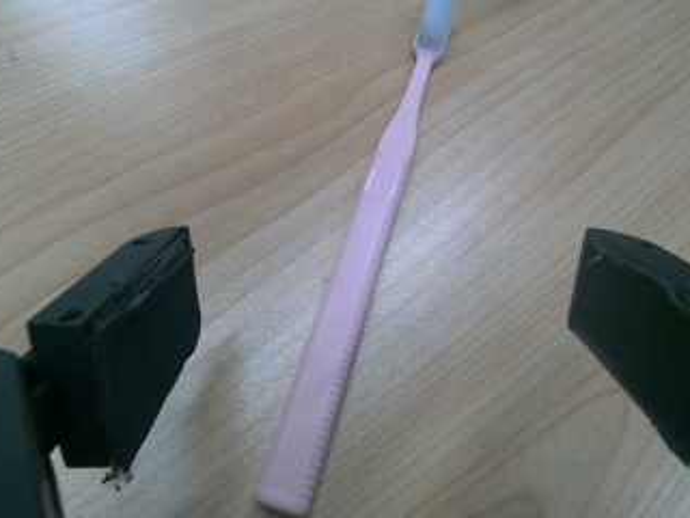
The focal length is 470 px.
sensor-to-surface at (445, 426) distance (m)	0.12
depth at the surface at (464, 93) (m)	0.17
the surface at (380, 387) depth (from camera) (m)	0.12
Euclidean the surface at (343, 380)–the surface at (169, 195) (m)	0.08
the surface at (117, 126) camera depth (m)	0.15
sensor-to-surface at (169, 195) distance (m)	0.14
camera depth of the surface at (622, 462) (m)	0.12
